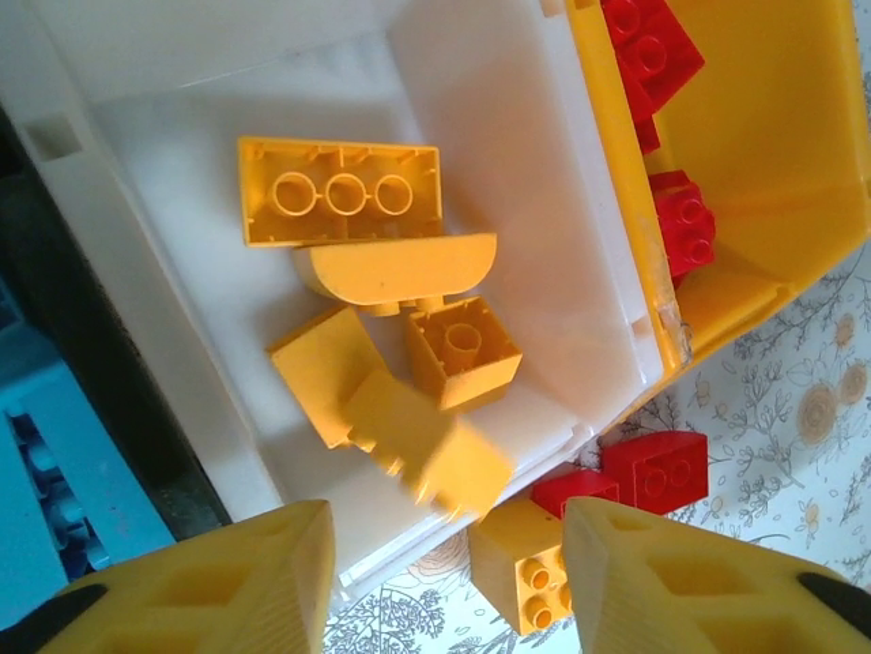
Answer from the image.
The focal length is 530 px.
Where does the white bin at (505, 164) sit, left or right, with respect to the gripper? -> right
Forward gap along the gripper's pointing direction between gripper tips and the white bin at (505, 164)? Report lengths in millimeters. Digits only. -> 101
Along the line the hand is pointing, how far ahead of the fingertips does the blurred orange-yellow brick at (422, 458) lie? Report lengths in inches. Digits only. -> 1.9
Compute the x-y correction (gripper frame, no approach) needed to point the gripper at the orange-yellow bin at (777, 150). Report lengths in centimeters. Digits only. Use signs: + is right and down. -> 13.6, -4.3
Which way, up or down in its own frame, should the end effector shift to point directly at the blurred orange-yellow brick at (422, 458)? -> down
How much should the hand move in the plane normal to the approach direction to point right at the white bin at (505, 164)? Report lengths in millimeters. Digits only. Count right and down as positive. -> 18, -46
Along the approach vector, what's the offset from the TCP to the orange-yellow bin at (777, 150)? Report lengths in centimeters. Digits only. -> 15.7
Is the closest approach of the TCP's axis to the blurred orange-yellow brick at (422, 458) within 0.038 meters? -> Yes.
